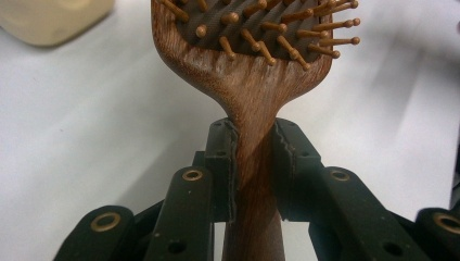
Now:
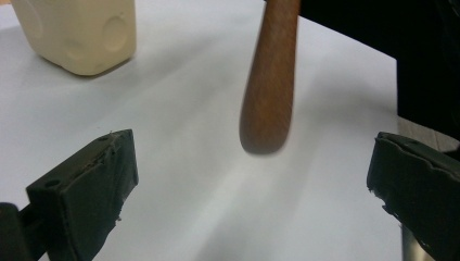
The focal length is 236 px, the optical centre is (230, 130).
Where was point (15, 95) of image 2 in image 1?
out of view
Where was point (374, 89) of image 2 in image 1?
[439, 59]
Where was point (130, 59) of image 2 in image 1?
[109, 13]
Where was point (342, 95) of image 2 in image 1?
[393, 69]
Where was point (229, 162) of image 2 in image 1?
hidden
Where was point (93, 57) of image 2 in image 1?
[45, 20]
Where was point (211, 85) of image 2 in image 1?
hidden
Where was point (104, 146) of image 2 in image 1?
on the gripper
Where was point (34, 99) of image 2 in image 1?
out of view
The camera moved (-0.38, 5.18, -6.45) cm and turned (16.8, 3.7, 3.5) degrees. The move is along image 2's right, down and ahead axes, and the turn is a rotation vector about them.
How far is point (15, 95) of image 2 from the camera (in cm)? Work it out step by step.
Match in image 1: out of view, so can't triangulate
Depth by eye ≈ 20.6 cm
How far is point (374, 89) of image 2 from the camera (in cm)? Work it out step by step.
Match in image 1: (439, 59)
Lens distortion: small
Without the rotation = (439, 59) rotated by (-16.8, -3.7, -3.5) degrees = (402, 121)
Disparity in y = 121 − 89 = 32 px
Pixels from centre = 121 − 130 = -9 px
Depth = (focal length × move down − pixels from centre × move ahead) ÷ disparity = (236 × 5.18 − (-9) × (-6.45)) ÷ 32 = (1222.48 − 58.05) ÷ 32 = 1164.43 ÷ 32 = 36.4 cm
